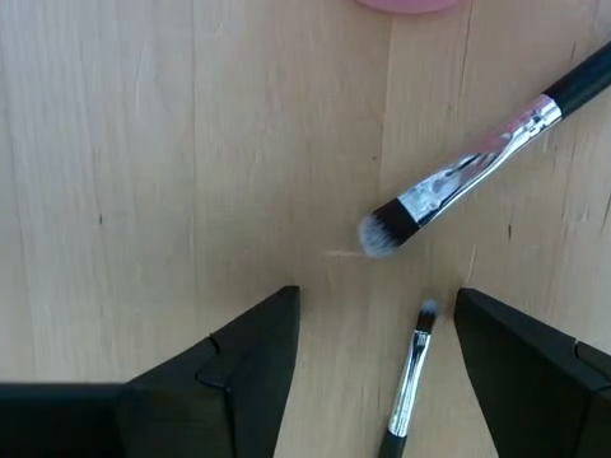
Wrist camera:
The camera's distance to the spot at (477, 388) comes out to 3.5 in.
The camera sees the thin brush at (410, 374) at a depth of 4.1 in.
Relative to the camera, the spot at (320, 194) sits at a depth of 3.8 in.
From where the picture was taken, the spot at (211, 295) is about 4.2 in away.
From where the picture was taken, the spot at (428, 372) is about 4.1 in away.
In camera coordinates, the spot at (399, 190) has a depth of 3.8 in.
From the lens, the spot at (531, 249) is about 3.7 in away.
